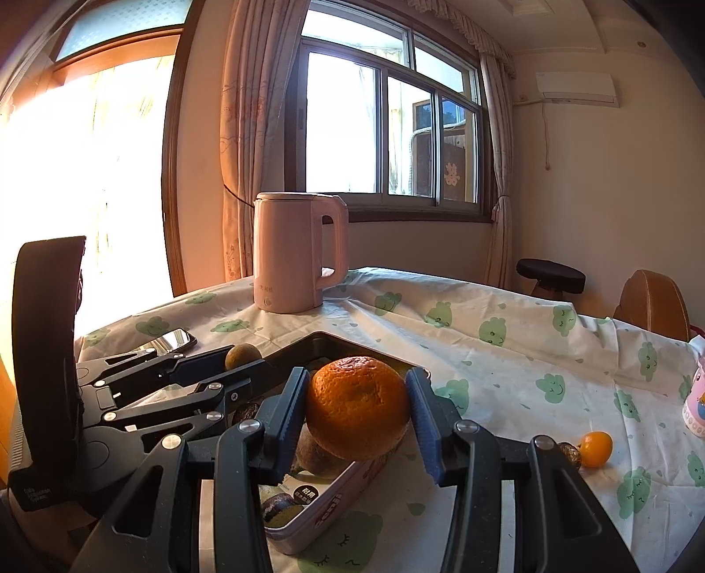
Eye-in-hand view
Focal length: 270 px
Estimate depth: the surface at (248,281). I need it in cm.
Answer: Approximately 57.8cm
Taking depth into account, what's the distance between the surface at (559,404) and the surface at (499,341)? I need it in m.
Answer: Approximately 0.147m
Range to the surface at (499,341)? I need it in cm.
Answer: Approximately 36.5cm
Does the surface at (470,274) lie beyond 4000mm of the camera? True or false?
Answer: False
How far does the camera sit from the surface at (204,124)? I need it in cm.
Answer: Approximately 78.7cm
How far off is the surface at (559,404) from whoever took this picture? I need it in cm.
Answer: Approximately 23.3cm
